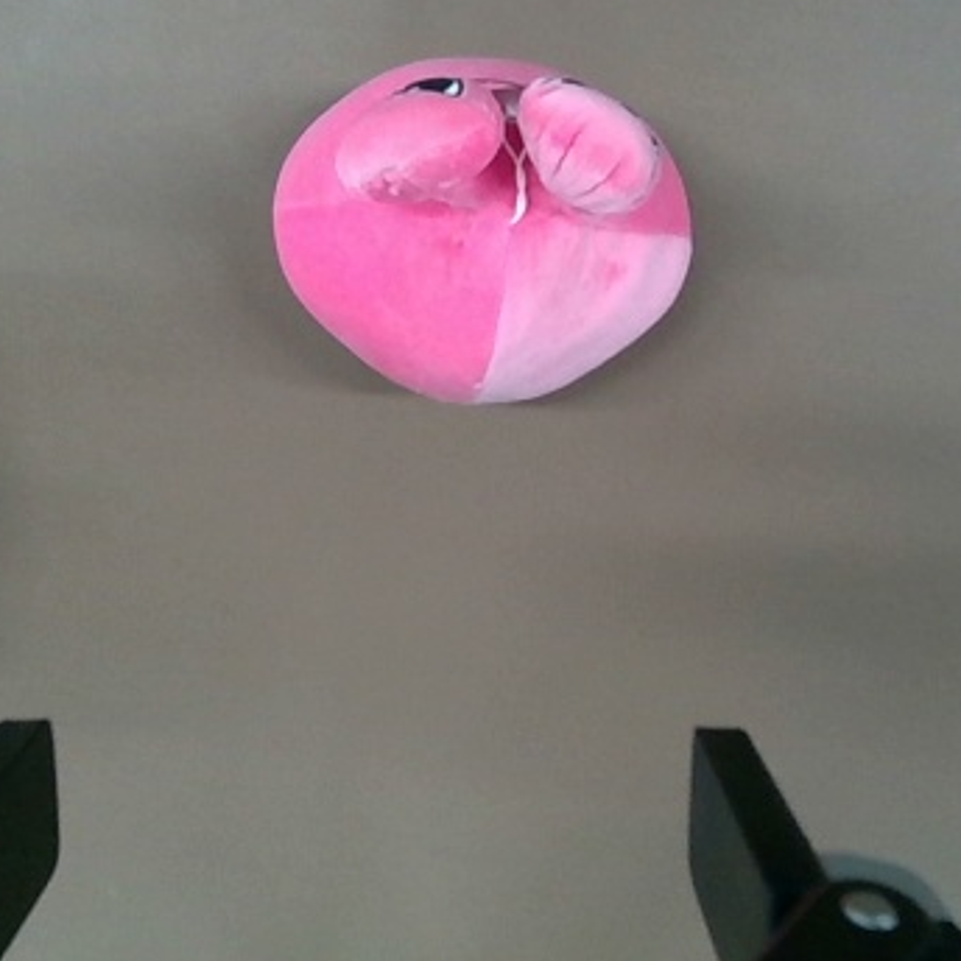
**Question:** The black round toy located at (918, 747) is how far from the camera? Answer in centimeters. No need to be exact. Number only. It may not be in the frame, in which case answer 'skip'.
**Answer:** skip

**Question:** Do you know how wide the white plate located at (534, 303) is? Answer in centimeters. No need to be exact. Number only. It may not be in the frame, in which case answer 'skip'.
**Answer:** skip

